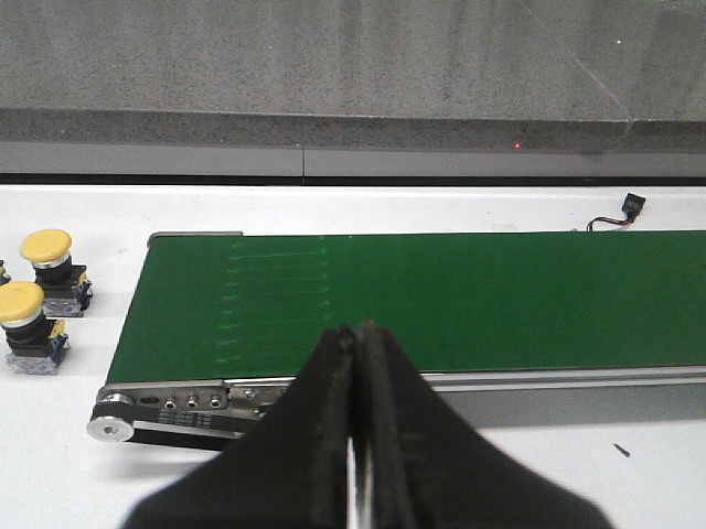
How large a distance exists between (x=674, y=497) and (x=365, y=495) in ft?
1.297

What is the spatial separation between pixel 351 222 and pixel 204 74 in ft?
0.832

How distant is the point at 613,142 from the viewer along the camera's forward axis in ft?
2.093

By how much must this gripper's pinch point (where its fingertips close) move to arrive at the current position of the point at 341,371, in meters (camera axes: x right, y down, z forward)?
(-0.002, -0.011, -0.025)

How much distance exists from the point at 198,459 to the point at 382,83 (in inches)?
18.34

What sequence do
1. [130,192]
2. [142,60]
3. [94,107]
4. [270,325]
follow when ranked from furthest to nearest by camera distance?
1. [142,60]
2. [130,192]
3. [94,107]
4. [270,325]

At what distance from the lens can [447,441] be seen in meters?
0.070

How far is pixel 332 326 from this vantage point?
0.398m

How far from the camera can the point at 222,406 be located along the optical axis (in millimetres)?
361

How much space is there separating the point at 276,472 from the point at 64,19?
0.872 m

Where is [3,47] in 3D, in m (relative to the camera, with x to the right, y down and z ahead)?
(-0.434, -0.241, 0.680)

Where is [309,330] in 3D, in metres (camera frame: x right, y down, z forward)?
(-0.032, 0.064, 0.396)

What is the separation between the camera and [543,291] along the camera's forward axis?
437 mm

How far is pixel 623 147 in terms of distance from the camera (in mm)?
643

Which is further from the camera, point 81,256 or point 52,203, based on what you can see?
point 52,203

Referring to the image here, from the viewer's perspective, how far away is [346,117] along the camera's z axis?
0.595 meters

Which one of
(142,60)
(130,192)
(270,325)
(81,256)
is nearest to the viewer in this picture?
(270,325)

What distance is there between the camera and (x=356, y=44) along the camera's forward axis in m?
0.755

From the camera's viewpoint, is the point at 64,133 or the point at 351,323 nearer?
the point at 351,323

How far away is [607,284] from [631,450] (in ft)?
0.415

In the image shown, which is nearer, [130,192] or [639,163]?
[130,192]

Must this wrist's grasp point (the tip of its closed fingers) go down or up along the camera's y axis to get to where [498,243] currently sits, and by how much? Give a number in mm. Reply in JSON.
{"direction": "up", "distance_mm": 32}

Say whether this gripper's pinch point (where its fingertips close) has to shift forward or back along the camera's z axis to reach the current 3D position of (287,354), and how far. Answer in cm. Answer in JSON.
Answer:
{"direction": "forward", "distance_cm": 26.2}

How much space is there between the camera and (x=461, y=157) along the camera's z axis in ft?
2.129

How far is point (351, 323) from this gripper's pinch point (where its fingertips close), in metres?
0.287

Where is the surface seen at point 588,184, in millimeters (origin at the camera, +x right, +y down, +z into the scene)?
(297, -73, 693)

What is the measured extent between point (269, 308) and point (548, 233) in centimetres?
26.1
